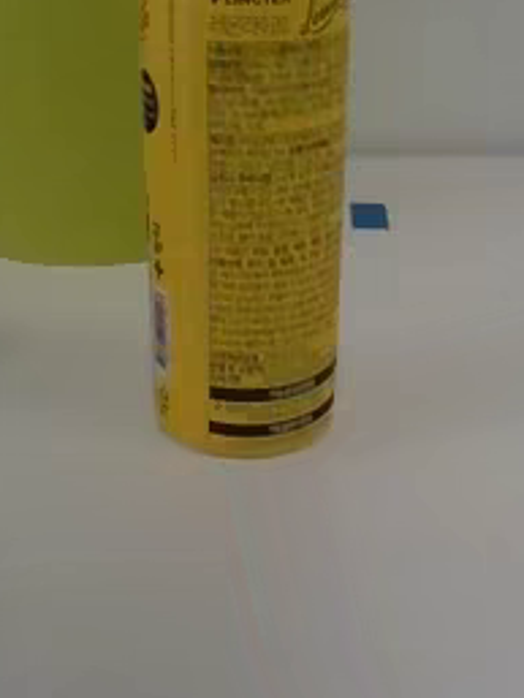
**Question:** distance from camera to the yellow bottle located at <248, 164>? I need it in millimeters. A rough figure will do. Don't use digits.
**Answer:** three hundred nine millimetres

**Question:** How far away from the viewer does pixel <365, 544> sit? I need it in millimeters. A rough figure will do. Don't use digits.
**Answer:** three hundred twenty-two millimetres

**Question:** How long would a straight line from the yellow bottle located at <248, 164> to pixel <403, 574> be? I need it in millimeters. A rough figure will do. Don't use digits.
**Answer:** one hundred twenty-six millimetres

**Question:** Which is nearer to the camera, would you say: pixel <495, 118> or pixel <242, 677>?
**Answer:** pixel <242, 677>

**Question:** Distance from pixel <207, 427> to pixel <365, 544>? I need it in millimeters. A rough figure will do. Don't use digits.
**Answer:** sixty-six millimetres

**Question:** distance from camera to pixel <403, 574>? I need it in millimeters. A rough figure will do. Don't use digits.
**Answer:** three hundred ten millimetres

